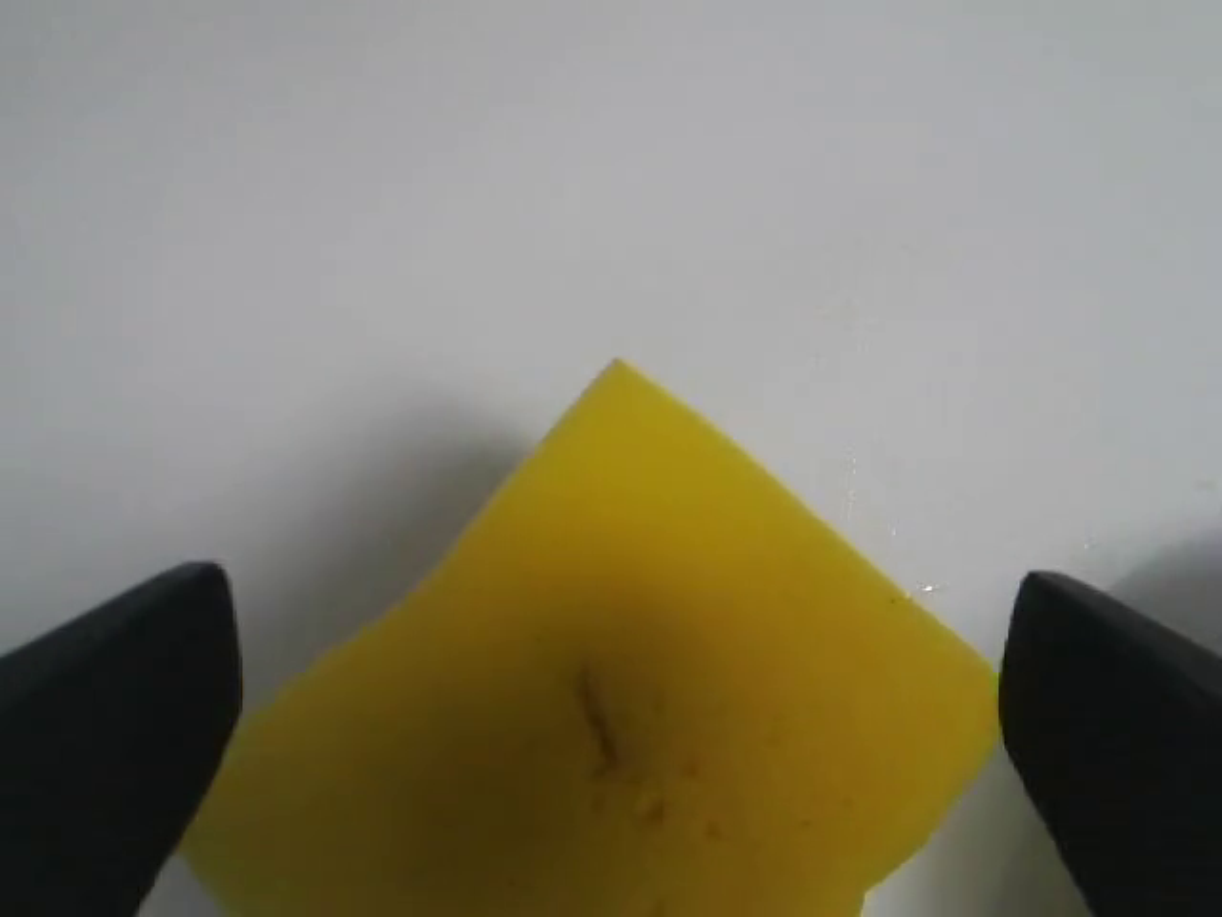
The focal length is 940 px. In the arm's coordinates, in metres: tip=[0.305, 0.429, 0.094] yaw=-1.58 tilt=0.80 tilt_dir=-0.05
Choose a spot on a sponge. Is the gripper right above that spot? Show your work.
Sponge: at (631, 631)
Spot straight below the gripper: (600, 727)
Error right in the picture ≈ 0.005 m
Error up in the picture ≈ 0.016 m
Picture right, in the arm's axes = (cos(yaw), sin(yaw)) = (cos(-1.58), sin(-1.58)) = (-0.009, -1.000)
Picture up, in the arm's axes = (-sin(yaw), cos(yaw)) = (1.000, -0.009)
Move = error right * picture right + error up * picture up = 0.005 * (-0.009, -1.000) + 0.016 * (1.000, -0.009) = (0.016, -0.005) m
New position = tip + move = (0.305, 0.429) + (0.016, -0.005) = (0.321, 0.424) m
Distance to move = sqrt(0.016^2 + (-0.005)^2) = 0.017 m
Lined up (within 0.02 m)? 0.017 < 0.02, so yes
